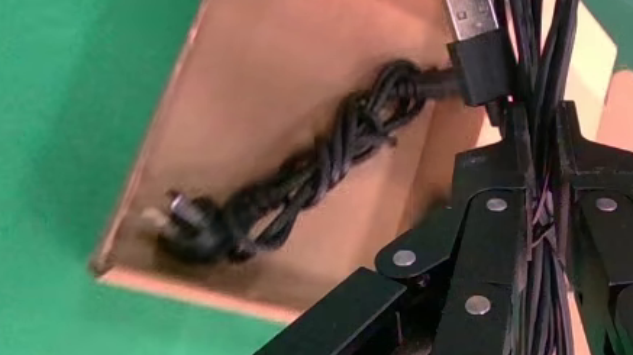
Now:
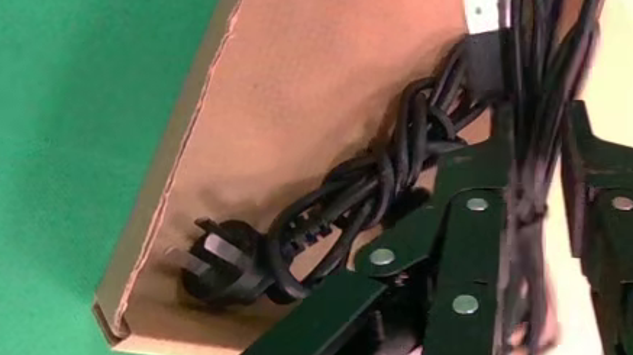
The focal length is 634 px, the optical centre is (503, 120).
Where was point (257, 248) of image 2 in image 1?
[215, 215]
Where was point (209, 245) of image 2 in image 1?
[175, 209]
